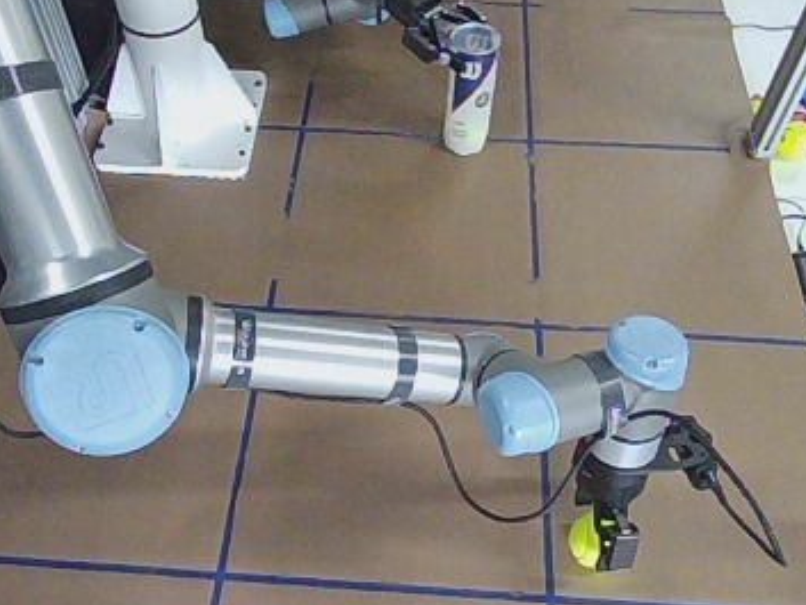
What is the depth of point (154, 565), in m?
1.03
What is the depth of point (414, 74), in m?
1.57
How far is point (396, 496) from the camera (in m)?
1.08
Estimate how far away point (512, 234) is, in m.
1.35
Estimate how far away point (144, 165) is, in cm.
141.1
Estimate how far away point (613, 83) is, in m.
1.56
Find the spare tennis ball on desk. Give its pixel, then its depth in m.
(795, 140), 1.544 m
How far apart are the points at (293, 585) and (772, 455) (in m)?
0.65
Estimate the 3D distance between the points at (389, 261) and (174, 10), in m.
0.49
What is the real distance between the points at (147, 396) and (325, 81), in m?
1.07
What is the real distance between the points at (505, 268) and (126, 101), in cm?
71.4
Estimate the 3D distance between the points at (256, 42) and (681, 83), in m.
0.80
